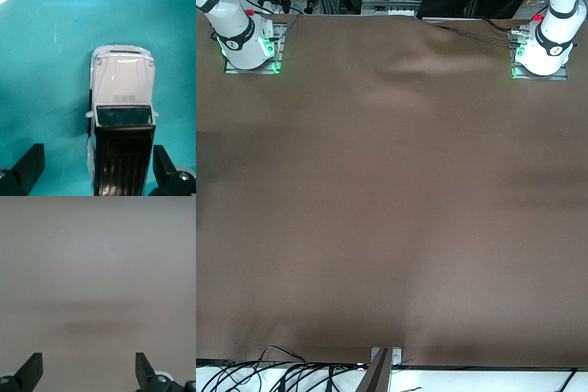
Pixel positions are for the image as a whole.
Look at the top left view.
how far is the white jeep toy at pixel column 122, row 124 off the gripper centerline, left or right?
Right by 1.8cm
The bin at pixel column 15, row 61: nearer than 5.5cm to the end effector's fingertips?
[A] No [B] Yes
[A] No
